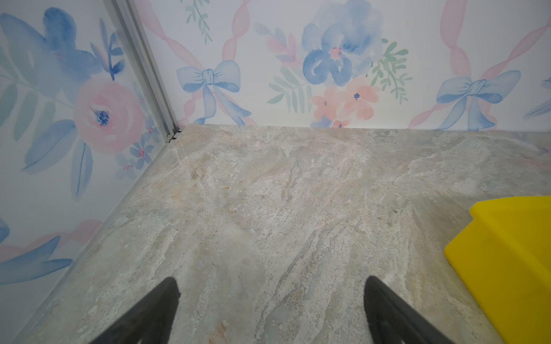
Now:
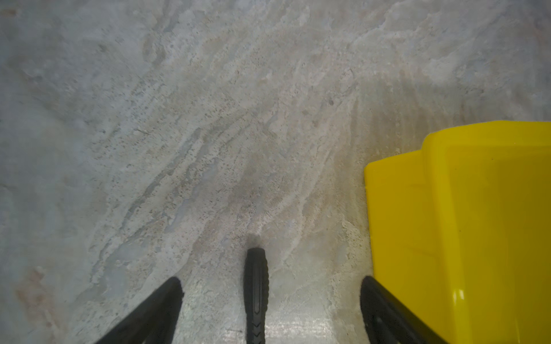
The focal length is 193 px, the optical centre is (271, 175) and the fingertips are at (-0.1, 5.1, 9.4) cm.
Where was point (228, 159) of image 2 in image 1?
[337, 248]
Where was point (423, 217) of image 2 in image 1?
[506, 260]
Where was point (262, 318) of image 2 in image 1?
out of view
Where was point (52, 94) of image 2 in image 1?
[240, 218]
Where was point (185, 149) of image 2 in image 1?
[309, 242]
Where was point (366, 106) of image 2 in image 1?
[422, 212]
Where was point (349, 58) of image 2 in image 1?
[396, 188]
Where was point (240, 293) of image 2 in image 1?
out of view
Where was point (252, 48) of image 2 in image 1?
[336, 189]
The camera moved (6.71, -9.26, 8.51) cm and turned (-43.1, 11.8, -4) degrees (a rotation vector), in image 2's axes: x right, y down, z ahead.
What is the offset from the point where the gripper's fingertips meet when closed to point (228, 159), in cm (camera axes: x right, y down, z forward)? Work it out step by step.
Same point in image 1: (337, 248)
Lens distortion: small
Without the rotation = (337, 248) rotated by (43.1, -11.8, 4) degrees = (294, 98)
Shift in x = 294 - 228 = 66 px
Pixels from centre = 294 - 271 = 23 px
Depth = (focal length * move right - pixels from centre * move ahead) / shift = (193 * 6.71 - 23 * 8.51) / 66 = (1295.03 - 195.73) / 66 = 1099.3 / 66 = 16.7 cm
Right of the camera = (x - centre x) * depth / focal length = (228 - 271) * 16.7 / 193 = -3.7 cm
Down from the camera = (y - centre y) * depth / focal length = (159 - 175) * 16.7 / 193 = -1.4 cm
Offset = (right, down, depth) - fingertips = (-3.7, -1.4, 16.7) - (-0.1, 5.1, 9.4) = (-3.6, -6.5, 7.3) cm
Between the fingers? no
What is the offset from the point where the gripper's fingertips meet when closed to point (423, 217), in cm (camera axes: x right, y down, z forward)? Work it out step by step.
Same point in image 1: (506, 260)
Lens distortion: small
Without the rotation = (506, 260) rotated by (43.1, -11.8, 4) degrees = (419, 117)
Shift in y = 117 - 217 = -100 px
Pixels from centre = 117 - 175 = -58 px
Depth = (focal length * move down - pixels from centre * move ahead) / shift = (193 * (-9.26) - (-58) * 8.51) / (-100) = (-1787.18 - (-493.58)) / (-100) = -1293.6 / (-100) = 12.9 cm
Right of the camera ≈ 10.1 cm
Down from the camera ≈ 2.6 cm
Offset = (right, down, depth) - fingertips = (10.1, 2.6, 12.9) - (-0.1, 5.1, 9.4) = (10.2, -2.5, 3.5) cm
Between the fingers? no
